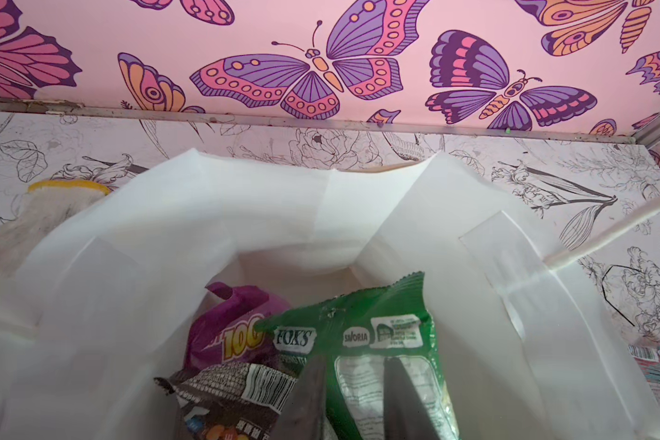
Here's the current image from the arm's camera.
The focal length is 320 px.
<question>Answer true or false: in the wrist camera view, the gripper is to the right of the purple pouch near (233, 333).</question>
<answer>True.</answer>
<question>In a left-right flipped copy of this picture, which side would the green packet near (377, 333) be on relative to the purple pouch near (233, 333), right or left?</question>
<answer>Left.</answer>
